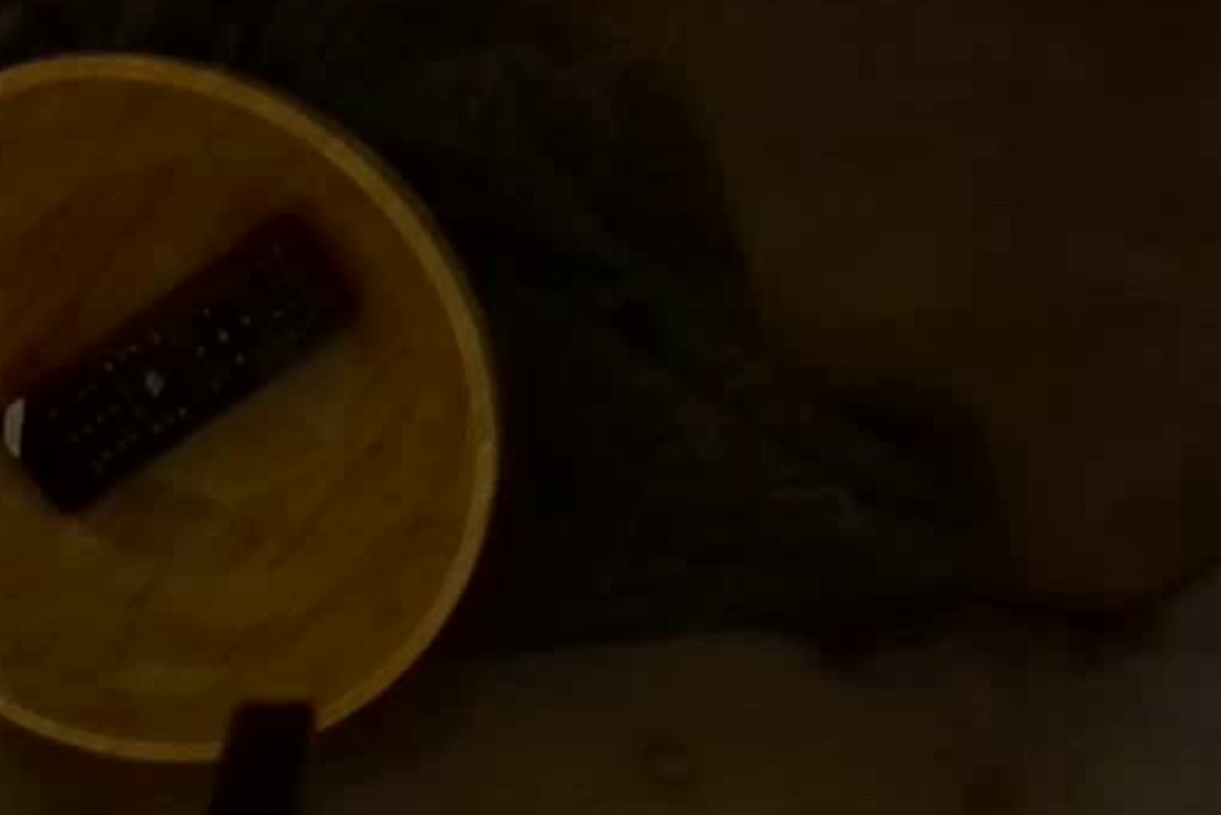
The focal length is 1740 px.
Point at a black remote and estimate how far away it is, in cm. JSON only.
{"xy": [262, 302], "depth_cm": 74.2}
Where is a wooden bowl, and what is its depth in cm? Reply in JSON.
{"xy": [252, 576], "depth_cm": 77.9}
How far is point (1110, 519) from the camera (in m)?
0.85
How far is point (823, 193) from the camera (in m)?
0.79
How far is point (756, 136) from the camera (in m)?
0.78
